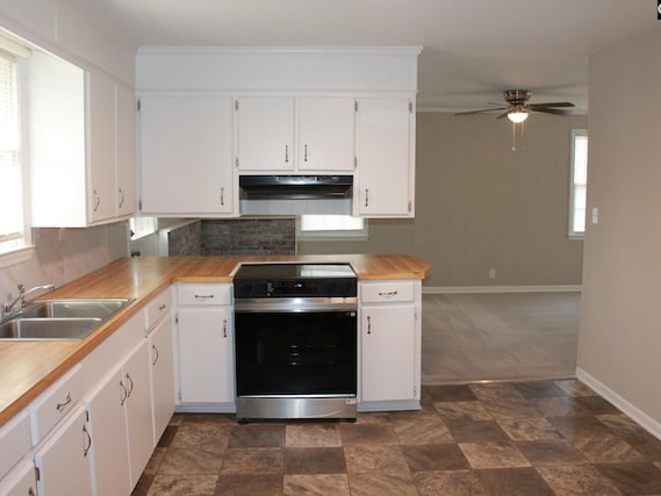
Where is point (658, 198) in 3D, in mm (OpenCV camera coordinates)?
(1881, -287, 3502)

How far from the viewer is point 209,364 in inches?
145

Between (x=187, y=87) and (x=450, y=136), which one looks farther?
(x=450, y=136)

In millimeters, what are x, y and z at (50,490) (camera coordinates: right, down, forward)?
(-833, 722, 1790)

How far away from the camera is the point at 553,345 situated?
17.7 feet

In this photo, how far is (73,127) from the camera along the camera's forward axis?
9.69ft

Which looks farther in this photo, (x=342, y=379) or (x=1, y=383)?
(x=342, y=379)

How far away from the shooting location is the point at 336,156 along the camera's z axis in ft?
13.3

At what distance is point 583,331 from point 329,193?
211cm

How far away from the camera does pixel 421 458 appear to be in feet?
10.6

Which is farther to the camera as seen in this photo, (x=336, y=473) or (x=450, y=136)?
(x=450, y=136)

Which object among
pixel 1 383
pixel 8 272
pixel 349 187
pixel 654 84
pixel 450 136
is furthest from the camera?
pixel 450 136

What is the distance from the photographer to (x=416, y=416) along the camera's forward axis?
12.4ft

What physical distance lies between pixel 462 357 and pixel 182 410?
2386 mm

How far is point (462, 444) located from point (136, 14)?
292 centimetres

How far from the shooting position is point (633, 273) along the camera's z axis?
148 inches

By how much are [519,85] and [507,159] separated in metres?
2.31

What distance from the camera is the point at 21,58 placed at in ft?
9.16

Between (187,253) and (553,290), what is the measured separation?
478 centimetres

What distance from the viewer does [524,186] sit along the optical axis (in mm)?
7813

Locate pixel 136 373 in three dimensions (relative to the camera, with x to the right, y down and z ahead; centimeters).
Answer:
(-90, 58, 280)

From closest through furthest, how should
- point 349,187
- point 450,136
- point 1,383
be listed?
1. point 1,383
2. point 349,187
3. point 450,136

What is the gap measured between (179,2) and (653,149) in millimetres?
2750
